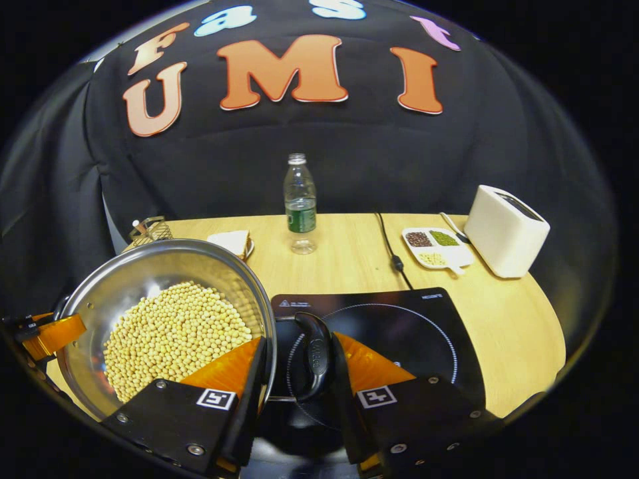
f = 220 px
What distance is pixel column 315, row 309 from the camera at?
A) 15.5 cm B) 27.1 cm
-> B
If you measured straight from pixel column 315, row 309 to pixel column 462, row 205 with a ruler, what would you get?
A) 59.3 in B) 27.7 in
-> B
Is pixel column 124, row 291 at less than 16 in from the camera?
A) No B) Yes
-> B
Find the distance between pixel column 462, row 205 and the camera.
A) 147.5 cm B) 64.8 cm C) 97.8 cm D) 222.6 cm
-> B
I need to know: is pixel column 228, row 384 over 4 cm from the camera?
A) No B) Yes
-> B
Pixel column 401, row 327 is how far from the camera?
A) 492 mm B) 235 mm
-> B
